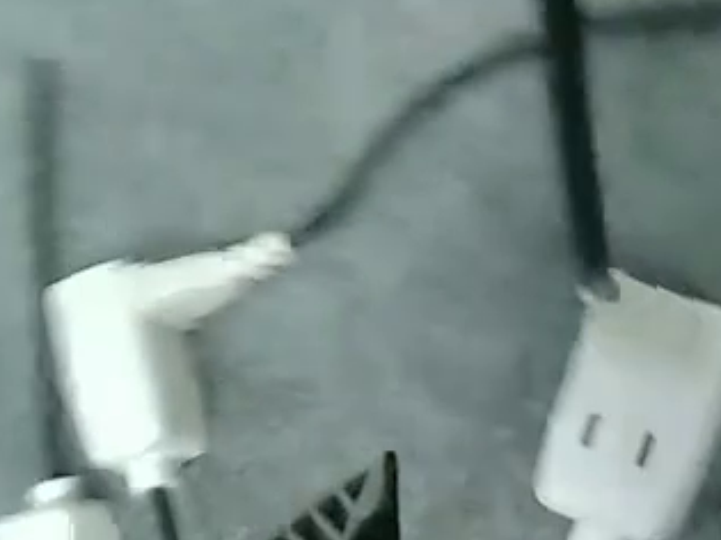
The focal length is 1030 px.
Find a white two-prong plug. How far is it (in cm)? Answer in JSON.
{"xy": [660, 360], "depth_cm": 20.3}
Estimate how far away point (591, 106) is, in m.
0.238
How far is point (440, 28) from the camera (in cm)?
25.9
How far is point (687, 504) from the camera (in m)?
0.213
